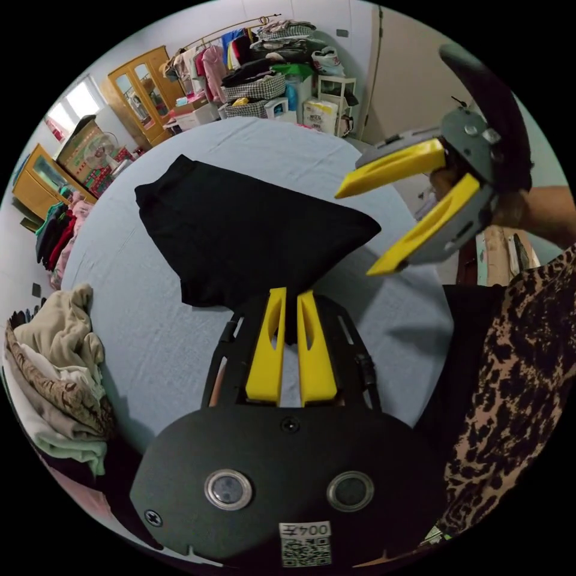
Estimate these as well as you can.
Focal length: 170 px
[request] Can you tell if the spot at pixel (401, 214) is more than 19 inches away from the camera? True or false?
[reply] False
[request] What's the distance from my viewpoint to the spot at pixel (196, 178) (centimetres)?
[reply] 29.8
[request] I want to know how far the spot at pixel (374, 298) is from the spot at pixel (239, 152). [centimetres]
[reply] 44.5
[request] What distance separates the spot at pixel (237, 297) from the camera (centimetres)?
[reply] 22.7
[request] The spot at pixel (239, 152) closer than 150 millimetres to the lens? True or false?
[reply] False
